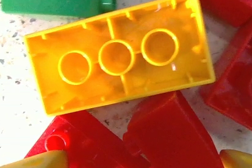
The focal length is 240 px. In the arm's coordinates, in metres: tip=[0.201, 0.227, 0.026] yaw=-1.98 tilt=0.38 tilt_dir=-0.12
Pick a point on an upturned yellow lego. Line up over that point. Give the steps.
Upturned yellow lego: pixel (119, 60)
Spot straight below the gripper: (141, 162)
Offset right in the image ≈ -0.007 m
Offset up in the image ≈ 0.039 m
Image right, in the arm's axes = (cos(yaw), sin(yaw)) = (cos(-1.98), sin(-1.98)) = (-0.398, -0.917)
Image up, in the arm's axes = (-sin(yaw), cos(yaw)) = (0.917, -0.398)
Move = offset right × image right + offset up × image up = -0.007 × (-0.398, -0.917) + 0.039 × (0.917, -0.398) = (0.039, -0.009) m
New position = tip + move = (0.201, 0.227) + (0.039, -0.009) = (0.240, 0.218) m
Length of the move = √(0.039² + (-0.009)²) = 0.040 m
Lined up already (within 0.02 m)? 0.040 ≥ 0.02, so no
